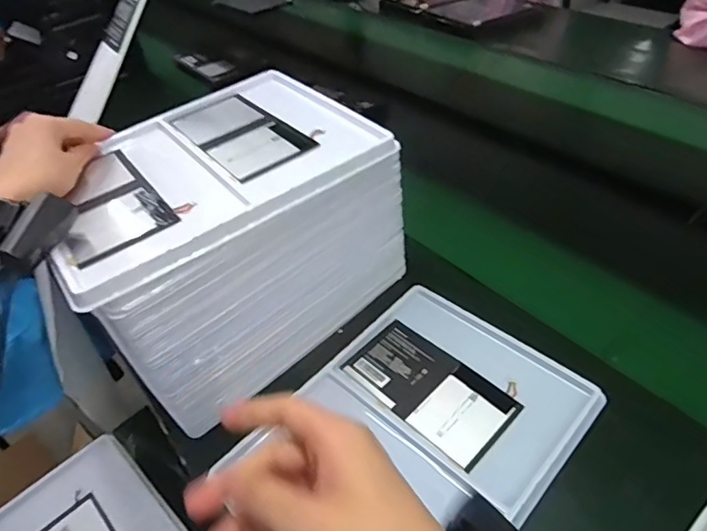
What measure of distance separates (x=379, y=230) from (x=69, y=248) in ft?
1.012

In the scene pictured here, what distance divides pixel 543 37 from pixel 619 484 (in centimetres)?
148.7

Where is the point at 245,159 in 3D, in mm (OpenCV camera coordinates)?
(-108, -106, 508)

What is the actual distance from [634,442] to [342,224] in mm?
342

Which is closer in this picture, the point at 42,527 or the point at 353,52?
the point at 42,527

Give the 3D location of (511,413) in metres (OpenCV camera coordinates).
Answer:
(0.155, 0.146, 0.503)

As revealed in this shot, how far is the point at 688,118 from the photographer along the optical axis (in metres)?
1.054

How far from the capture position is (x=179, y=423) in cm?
50.1

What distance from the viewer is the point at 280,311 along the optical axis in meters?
0.529

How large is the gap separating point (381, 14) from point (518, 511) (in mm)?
1372

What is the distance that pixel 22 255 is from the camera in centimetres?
39.4

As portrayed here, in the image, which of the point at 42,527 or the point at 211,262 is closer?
the point at 211,262

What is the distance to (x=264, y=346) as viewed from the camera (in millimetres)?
537

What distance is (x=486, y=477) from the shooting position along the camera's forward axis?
0.462 metres

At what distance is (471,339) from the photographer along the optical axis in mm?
568

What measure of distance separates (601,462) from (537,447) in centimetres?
5.5

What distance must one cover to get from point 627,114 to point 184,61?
1.004m

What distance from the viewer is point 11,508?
24.91 inches

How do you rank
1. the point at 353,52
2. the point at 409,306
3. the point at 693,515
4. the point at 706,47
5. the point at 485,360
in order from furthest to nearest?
the point at 353,52
the point at 706,47
the point at 409,306
the point at 485,360
the point at 693,515

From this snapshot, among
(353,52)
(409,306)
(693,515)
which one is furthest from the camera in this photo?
(353,52)

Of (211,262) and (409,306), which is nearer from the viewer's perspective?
(211,262)

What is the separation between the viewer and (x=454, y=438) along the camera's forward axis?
1.614 feet

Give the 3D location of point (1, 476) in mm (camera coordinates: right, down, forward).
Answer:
(-692, 415, 1006)
